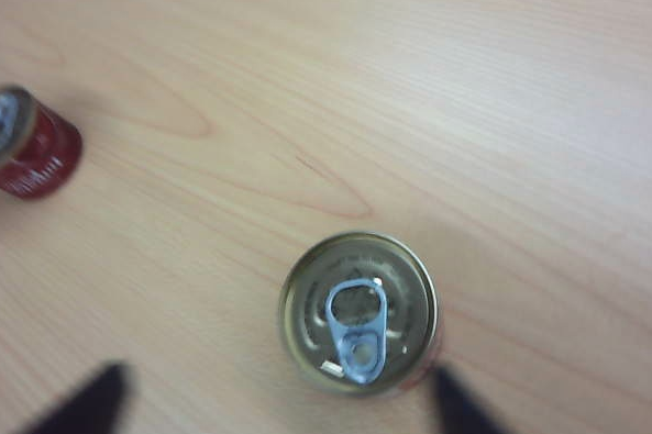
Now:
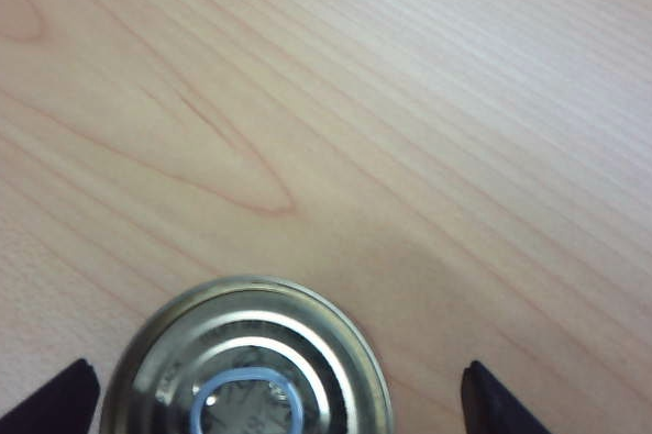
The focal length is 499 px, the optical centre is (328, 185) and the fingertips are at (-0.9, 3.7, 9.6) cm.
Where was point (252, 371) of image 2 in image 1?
[357, 282]
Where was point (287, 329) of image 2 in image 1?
[374, 258]
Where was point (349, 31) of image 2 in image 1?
[395, 104]
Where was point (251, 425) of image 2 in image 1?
[359, 310]
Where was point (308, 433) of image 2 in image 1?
[390, 309]
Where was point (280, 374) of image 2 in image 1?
[372, 281]
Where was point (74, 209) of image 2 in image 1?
[236, 229]
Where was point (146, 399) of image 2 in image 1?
[300, 303]
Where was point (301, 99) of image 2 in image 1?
[369, 148]
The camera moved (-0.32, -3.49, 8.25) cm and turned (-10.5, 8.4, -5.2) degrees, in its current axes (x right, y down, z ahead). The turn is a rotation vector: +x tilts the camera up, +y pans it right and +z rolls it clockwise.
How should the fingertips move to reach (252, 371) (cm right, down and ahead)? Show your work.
Same point in image 1: (357, 282)
Lens distortion: small
Without the rotation = (357, 282) rotated by (10.5, -8.4, 5.2) degrees = (279, 188)
Parallax in y = 188 − 371 = -183 px
Pixels from centre = 188 − 185 = 3 px
Depth = (focal length × move down − pixels from centre × move ahead) ÷ parallax = (499 × (-3.49) − 3 × 8.25) ÷ (-183) = (-1741.51 − 24.75) ÷ (-183) = -1766.26 ÷ (-183) = 9.7 cm
Right of the camera = (x − centre x) × depth ÷ focal length = (252 − 328) × 9.7 ÷ 499 = -1.5 cm
Down from the camera = (y − centre y) × depth ÷ focal length = (371 − 185) × 9.7 ÷ 499 = 3.6 cm
From the fingertips = (right, down, depth) − fingertips = (-1.5, 3.6, 9.7) − (-0.9, 3.7, 9.6) = (-0.6, -0.1, 0.1) cm
Would the fingertips close on that exact spot? yes
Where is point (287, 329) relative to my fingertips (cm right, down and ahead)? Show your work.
Same point in image 1: (374, 258)
Lens distortion: small
Without the rotation = (374, 258) rotated by (10.5, -8.4, 5.2) degrees = (298, 166)
Parallax in y = 166 − 329 = -163 px
Pixels from centre = 166 − 185 = -19 px
Depth = (focal length × move down − pixels from centre × move ahead) ÷ parallax = (499 × (-3.49) − (-19) × 8.25) ÷ (-163) = (-1741.51 − (-156.75)) ÷ (-163) = -1584.76 ÷ (-163) = 9.7 cm
Right of the camera = (x − centre x) × depth ÷ focal length = (287 − 328) × 9.7 ÷ 499 = -0.8 cm
Down from the camera = (y − centre y) × depth ÷ focal length = (329 − 185) × 9.7 ÷ 499 = 2.8 cm
From the fingertips = (right, down, depth) − fingertips = (-0.8, 2.8, 9.7) − (-0.9, 3.7, 9.6) = (0.1, -0.9, 0.1) cm
Would the fingertips close on that exact spot? maybe
